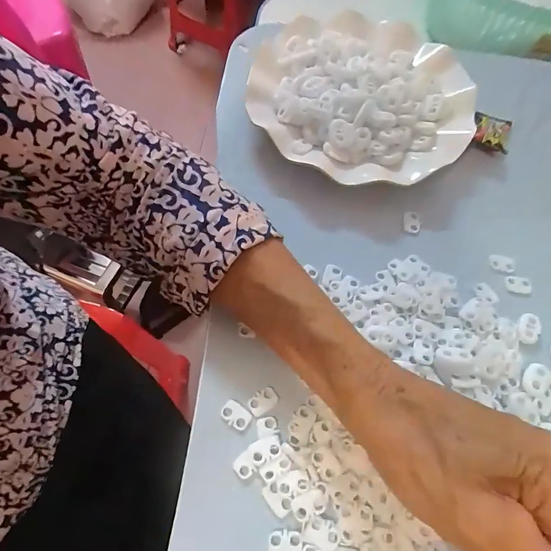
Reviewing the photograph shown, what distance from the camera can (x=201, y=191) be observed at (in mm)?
238

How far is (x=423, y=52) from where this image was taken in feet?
1.191

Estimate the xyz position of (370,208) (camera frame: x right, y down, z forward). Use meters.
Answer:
(0.072, -0.051, 0.303)

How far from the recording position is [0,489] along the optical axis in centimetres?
27.0

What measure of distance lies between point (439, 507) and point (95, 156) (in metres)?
0.242

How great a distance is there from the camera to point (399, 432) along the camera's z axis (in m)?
0.160

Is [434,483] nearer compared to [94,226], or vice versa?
[434,483]

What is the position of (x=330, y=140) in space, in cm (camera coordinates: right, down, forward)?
(4.2, -10.4, 30.7)

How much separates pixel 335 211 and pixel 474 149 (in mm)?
131

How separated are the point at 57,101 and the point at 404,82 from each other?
0.265 m

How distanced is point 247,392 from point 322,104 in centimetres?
22.7

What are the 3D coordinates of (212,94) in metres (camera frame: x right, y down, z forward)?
(-0.285, -0.821, 1.787)

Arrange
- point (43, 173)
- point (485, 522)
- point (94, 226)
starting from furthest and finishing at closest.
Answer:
1. point (94, 226)
2. point (43, 173)
3. point (485, 522)

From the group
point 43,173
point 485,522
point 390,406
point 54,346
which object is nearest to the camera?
point 485,522

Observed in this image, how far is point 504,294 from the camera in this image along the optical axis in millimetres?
285

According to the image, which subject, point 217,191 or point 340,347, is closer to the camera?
point 340,347

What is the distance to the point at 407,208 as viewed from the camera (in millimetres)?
305

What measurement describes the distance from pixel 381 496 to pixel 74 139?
0.851 feet

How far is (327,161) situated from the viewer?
0.298 metres

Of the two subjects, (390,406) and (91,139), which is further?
(91,139)

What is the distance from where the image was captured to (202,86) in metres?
1.782

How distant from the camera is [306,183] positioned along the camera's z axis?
0.980ft

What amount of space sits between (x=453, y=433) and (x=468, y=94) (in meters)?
0.298
